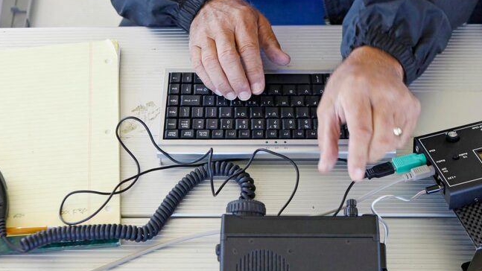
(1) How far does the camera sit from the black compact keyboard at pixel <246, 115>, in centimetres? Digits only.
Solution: 108.6
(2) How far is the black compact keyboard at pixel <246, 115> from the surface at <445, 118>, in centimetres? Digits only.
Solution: 28.8
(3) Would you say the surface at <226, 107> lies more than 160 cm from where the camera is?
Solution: No.
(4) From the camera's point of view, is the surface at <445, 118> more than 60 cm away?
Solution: Yes.
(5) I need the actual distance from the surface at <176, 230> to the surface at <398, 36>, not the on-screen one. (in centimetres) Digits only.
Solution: 41.4
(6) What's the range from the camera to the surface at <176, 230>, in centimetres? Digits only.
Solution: 104.5
